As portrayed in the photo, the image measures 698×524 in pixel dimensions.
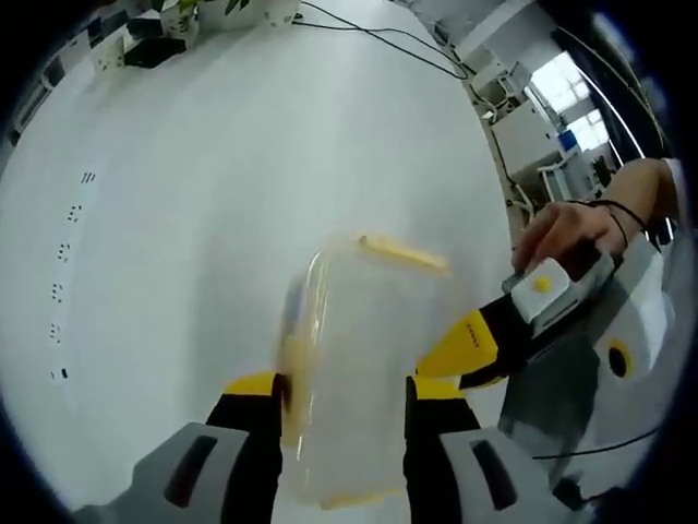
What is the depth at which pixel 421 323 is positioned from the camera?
220 millimetres

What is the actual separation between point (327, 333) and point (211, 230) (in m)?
0.129

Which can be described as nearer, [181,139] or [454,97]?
[181,139]

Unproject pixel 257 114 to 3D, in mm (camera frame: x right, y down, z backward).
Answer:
(-95, -169, -196)

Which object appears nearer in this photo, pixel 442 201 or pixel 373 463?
pixel 373 463

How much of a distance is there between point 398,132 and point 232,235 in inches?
9.44

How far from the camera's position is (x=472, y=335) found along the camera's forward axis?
10.2 centimetres

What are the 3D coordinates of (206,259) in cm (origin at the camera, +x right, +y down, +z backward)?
(-11.0, -0.8, -16.0)

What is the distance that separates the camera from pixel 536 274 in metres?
0.087

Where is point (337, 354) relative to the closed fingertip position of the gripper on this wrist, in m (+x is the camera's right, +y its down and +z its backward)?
(-0.004, 0.020, -0.060)

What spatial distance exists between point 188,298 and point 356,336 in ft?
0.471

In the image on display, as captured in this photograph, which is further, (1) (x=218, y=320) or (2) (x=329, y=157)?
(2) (x=329, y=157)

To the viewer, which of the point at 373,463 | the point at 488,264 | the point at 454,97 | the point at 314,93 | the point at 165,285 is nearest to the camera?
the point at 165,285

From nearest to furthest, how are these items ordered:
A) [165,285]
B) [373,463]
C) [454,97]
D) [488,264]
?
1. [165,285]
2. [373,463]
3. [488,264]
4. [454,97]

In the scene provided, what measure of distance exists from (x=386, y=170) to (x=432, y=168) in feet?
0.258

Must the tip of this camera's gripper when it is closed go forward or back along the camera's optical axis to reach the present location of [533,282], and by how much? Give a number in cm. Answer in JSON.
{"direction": "back", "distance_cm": 3.8}

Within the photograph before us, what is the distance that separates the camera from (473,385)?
13.6 cm

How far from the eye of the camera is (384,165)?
0.239 meters

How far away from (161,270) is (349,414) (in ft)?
0.663

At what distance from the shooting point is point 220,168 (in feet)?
0.572

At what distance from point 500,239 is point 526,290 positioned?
268 mm

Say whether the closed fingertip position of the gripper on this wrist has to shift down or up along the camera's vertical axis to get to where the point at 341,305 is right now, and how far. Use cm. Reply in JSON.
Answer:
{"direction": "up", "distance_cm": 2.1}

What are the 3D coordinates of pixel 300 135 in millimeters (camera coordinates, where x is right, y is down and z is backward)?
(-47, -140, -209)

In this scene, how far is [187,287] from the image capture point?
0.150 m

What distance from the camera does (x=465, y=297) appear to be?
0.816 feet

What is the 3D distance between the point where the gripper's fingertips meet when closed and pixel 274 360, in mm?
70

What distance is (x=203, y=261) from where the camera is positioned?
0.159m
